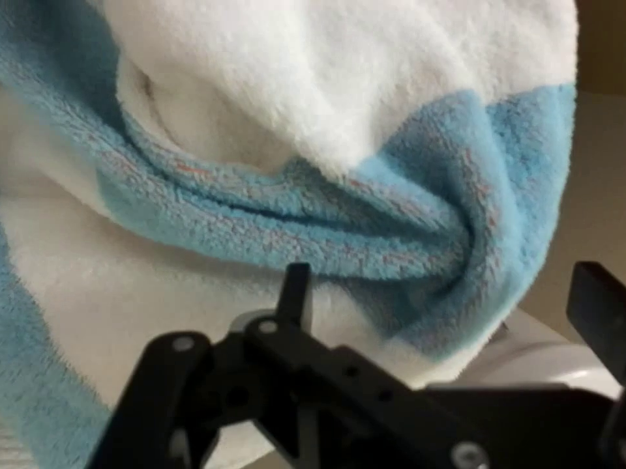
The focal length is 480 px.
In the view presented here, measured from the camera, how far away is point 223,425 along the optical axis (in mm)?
117

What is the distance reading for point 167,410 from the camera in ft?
0.29

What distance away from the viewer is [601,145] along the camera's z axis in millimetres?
857

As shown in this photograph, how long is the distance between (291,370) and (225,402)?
2.8cm

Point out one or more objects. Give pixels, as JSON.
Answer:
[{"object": "towel", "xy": [214, 260]}]

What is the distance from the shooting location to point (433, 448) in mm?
69

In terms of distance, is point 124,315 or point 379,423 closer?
point 379,423

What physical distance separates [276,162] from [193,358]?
77 mm

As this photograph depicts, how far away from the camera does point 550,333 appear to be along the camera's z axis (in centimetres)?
40.9

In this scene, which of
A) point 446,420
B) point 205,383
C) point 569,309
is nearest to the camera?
point 446,420

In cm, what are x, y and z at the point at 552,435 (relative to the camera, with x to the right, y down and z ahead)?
(4.2, 3.5, 8.1)

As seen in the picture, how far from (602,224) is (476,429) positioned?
0.77 meters

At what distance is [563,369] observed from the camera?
13.70 inches

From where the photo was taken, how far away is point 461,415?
0.09 m

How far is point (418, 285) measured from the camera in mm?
166

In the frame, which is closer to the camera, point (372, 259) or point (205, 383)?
point (205, 383)

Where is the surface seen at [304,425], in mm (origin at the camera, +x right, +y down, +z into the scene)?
(-2, 39, 97)

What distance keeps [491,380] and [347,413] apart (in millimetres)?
326
